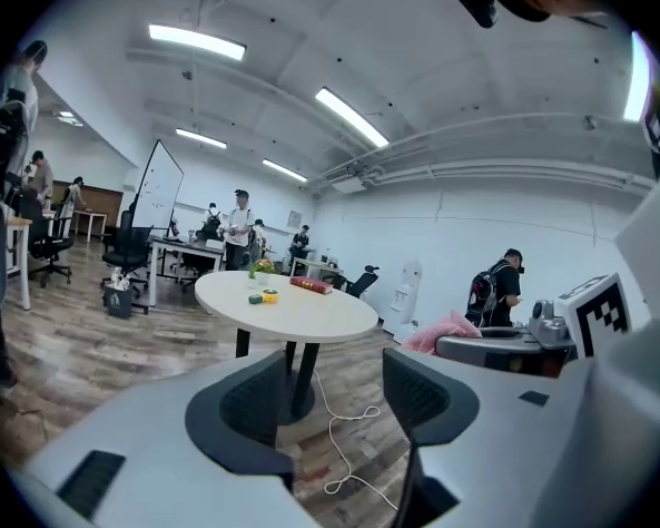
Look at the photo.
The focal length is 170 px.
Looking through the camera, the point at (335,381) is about 131.4 centimeters away.
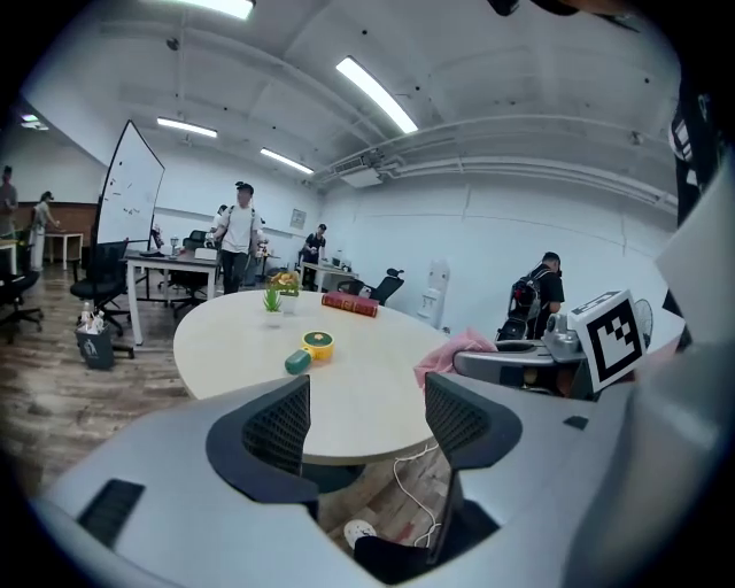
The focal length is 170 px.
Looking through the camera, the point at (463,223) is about 264.1 centimeters away.
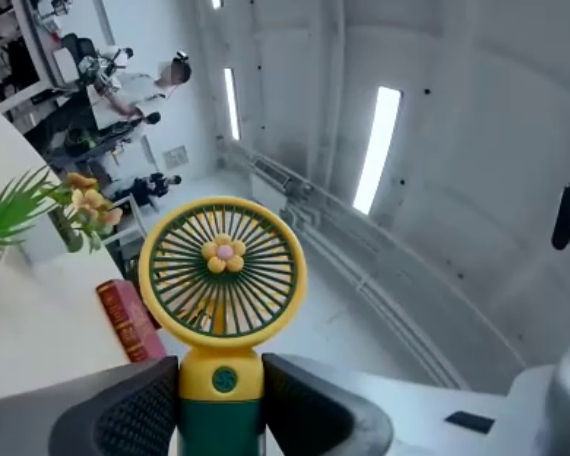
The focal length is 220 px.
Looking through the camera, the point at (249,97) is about 391.4 centimeters away.
